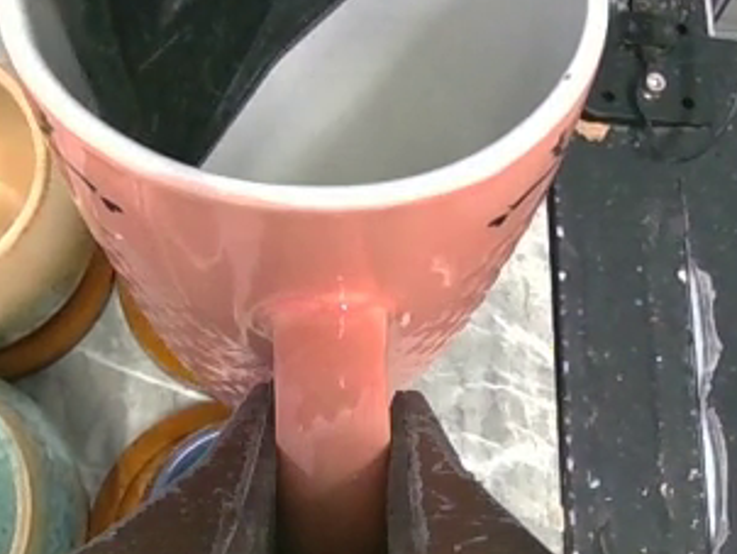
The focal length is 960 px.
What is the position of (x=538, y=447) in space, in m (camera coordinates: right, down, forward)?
(0.072, 0.072, 0.400)

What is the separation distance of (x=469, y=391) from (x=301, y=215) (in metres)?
0.30

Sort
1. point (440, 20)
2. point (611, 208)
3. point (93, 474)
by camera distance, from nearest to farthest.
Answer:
point (440, 20)
point (93, 474)
point (611, 208)

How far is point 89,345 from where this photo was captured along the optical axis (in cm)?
38.5

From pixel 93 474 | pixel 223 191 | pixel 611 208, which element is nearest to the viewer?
pixel 223 191

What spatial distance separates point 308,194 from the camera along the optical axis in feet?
0.35

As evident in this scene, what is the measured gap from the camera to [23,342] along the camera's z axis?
0.37 m

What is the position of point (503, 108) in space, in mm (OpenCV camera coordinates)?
(22, -27, 156)

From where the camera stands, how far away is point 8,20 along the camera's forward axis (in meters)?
0.12

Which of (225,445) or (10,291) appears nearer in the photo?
(225,445)

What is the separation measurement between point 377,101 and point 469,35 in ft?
0.09

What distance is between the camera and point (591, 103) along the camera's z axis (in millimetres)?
441

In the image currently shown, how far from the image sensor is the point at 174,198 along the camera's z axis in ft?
0.36

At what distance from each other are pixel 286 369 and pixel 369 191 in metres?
0.03

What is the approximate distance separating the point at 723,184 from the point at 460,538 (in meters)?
0.40

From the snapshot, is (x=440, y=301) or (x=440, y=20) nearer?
(x=440, y=301)

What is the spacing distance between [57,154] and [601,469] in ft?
1.06

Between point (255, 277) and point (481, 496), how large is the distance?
41mm

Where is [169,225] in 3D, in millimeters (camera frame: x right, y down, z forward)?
(-24, -6, 115)

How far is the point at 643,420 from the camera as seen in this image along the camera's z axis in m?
0.41

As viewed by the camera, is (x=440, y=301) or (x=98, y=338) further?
(x=98, y=338)

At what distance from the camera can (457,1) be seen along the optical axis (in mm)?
158

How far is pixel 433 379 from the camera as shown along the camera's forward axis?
1.316 feet
